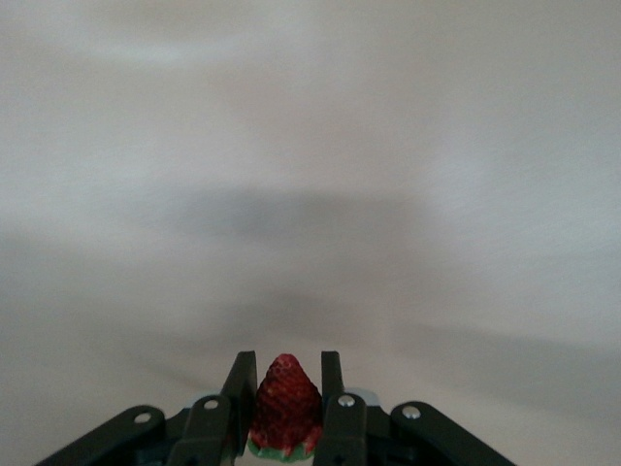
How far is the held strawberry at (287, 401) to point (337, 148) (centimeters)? 16.8 centimeters
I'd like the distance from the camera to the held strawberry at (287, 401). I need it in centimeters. 14.0 centimeters
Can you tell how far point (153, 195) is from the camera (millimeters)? 292 millimeters
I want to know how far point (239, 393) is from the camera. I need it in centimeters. 12.6 centimeters
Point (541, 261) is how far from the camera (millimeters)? 225 millimeters
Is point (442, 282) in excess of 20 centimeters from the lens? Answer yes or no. yes
